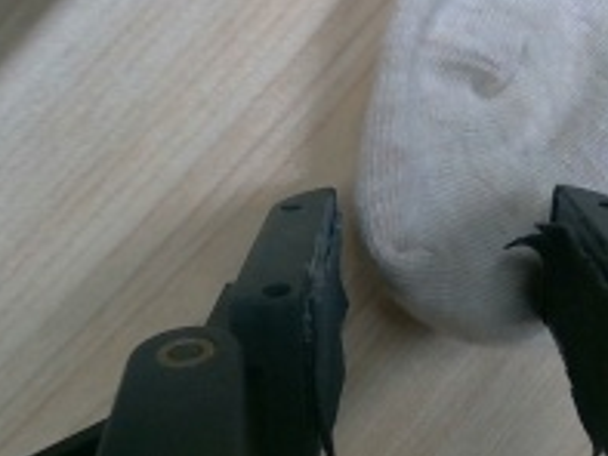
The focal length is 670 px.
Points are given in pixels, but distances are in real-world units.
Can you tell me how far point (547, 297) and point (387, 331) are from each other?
0.095 feet

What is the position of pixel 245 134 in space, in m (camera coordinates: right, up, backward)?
(-0.009, 0.015, -0.108)

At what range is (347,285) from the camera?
107 mm

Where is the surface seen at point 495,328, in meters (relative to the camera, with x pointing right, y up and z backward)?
(0.029, -0.015, -0.099)

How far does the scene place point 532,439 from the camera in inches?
4.72

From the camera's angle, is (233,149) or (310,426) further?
(233,149)

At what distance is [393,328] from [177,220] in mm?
40

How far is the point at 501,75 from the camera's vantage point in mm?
97

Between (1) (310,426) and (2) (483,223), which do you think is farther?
(2) (483,223)

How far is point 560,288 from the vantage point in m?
0.09

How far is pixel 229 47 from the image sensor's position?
0.348ft

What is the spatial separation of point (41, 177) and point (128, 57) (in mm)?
22

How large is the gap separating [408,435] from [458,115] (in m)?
0.06

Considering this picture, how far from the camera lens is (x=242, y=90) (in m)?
0.11

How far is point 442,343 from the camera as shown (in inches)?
4.55

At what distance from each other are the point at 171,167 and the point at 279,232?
0.091 ft

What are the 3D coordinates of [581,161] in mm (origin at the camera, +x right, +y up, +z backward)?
(43, 10, -100)

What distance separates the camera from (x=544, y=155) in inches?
3.90

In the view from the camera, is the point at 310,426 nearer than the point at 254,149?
Yes

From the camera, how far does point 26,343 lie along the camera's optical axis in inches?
4.16
